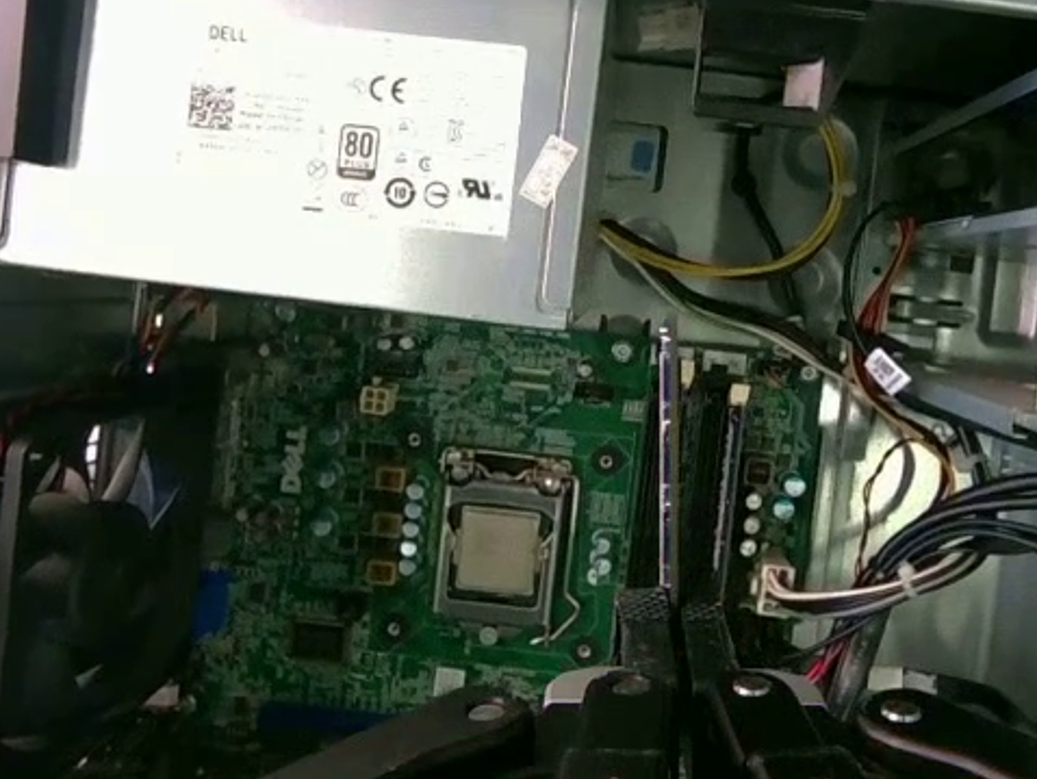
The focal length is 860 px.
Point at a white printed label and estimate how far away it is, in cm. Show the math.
Location: (356, 126)
Opposite edges: (190, 109), (518, 142)
Size in the image = √((518 − 190)² + (142 − 109)²) = 330 px
True size ≈ 7.4 cm
Depth = focal length × true size ÷ size in the image = 860 × 7.4 ÷ 330 = 19.3 cm
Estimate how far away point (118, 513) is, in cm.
23.8
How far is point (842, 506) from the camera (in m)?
0.341
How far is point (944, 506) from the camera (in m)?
0.276
